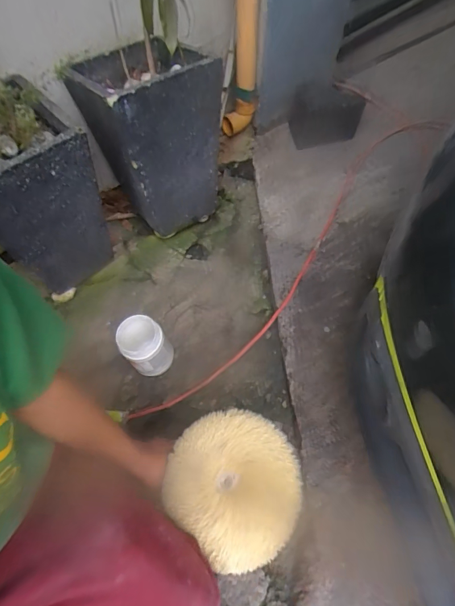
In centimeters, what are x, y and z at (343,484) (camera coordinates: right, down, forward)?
(22.4, 35.1, 70.7)

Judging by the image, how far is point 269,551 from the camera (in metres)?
0.50

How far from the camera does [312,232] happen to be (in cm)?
99.8

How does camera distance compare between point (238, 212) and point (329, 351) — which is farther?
point (238, 212)

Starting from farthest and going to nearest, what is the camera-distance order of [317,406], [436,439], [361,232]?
1. [361,232]
2. [317,406]
3. [436,439]

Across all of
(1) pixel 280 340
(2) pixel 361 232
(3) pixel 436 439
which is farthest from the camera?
(2) pixel 361 232

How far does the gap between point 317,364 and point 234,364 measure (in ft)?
0.63

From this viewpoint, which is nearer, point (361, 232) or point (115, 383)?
point (115, 383)

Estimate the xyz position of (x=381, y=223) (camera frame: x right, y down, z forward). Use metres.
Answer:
(0.442, -0.227, 1.044)

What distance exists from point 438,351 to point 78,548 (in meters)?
0.63

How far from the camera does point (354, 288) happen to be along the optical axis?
0.92 m

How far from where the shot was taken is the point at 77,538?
1.421 feet

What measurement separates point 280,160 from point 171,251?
0.47 metres

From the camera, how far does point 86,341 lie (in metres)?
0.96

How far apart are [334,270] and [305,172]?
38.5 cm

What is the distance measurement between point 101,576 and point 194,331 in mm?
572

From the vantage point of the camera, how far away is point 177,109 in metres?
0.76

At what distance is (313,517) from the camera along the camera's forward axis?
67.5 centimetres

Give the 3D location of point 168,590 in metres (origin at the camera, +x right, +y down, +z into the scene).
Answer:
(-0.071, 0.345, 0.437)

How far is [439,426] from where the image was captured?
22.08 inches

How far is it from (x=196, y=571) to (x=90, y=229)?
72.1 centimetres

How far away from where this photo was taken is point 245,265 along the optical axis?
100.7 centimetres

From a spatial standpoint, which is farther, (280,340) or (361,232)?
(361,232)
